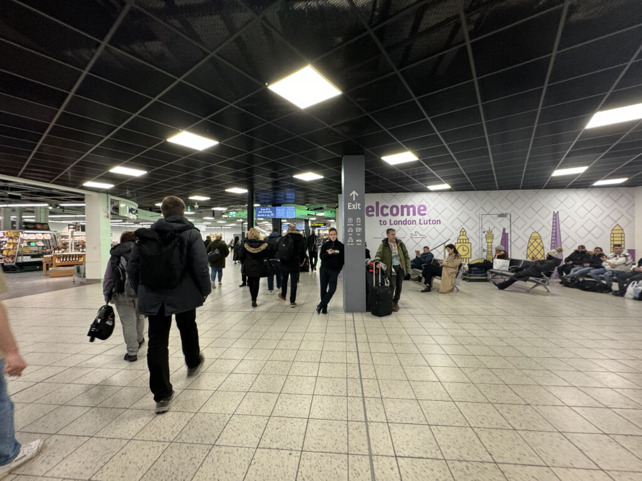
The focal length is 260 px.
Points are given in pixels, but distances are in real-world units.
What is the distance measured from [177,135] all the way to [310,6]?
3640 millimetres

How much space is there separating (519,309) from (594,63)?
14.4ft

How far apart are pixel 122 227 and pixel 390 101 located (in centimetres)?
3525

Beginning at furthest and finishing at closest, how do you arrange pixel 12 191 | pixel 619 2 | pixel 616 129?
pixel 12 191 > pixel 616 129 > pixel 619 2

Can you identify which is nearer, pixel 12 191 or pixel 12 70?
pixel 12 70

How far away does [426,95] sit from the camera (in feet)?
11.6

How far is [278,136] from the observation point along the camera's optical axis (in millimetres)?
4867

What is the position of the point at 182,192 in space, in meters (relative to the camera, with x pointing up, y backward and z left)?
(1.97, -10.50, 5.68)

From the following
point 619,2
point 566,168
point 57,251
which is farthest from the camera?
point 57,251

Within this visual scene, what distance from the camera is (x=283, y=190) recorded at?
33.9ft

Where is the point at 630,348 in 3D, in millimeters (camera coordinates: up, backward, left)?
(-1421, -3357, -4065)

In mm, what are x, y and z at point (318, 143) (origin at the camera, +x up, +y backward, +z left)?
(1974, -5207, 45)

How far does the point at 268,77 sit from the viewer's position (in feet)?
10.3

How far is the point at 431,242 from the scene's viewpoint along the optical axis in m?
10.8

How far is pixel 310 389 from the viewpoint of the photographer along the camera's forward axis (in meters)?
2.43

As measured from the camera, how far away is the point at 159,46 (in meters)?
2.59

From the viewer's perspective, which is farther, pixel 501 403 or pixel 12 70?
pixel 12 70

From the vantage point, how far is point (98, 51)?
263cm

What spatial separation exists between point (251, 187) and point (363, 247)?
19.2ft

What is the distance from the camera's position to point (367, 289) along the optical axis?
17.4ft

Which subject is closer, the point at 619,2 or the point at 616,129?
the point at 619,2

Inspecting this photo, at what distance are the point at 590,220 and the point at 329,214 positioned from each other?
12035 mm

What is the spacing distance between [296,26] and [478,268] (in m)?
9.53
